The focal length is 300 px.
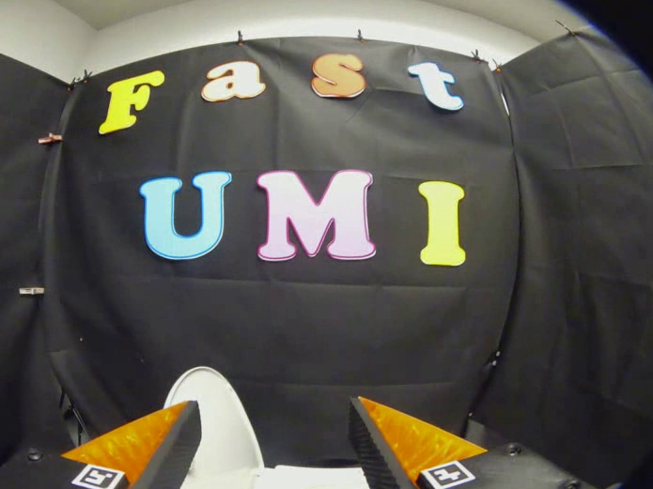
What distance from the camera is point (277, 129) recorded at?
965mm

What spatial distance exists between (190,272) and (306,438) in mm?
858

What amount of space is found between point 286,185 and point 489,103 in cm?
95.0

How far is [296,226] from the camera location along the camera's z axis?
950 millimetres

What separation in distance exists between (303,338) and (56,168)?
1.366 m

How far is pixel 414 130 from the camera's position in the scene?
38.43 inches

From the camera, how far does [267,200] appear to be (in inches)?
37.40

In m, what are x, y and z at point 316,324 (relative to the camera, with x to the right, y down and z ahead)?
(-0.029, 0.292, 0.940)

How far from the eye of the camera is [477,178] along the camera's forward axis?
3.179 feet

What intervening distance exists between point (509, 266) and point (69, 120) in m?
2.033

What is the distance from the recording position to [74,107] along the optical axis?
925mm

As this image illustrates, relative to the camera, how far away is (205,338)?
925 millimetres

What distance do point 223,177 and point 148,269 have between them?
0.452 meters

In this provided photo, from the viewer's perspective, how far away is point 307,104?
3.193ft

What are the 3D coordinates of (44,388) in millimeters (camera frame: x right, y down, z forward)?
(-1257, 729, 743)

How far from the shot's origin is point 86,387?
0.878 m

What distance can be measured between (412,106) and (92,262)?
4.573ft

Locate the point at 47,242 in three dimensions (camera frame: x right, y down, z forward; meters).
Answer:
(-1.174, -0.049, 0.877)
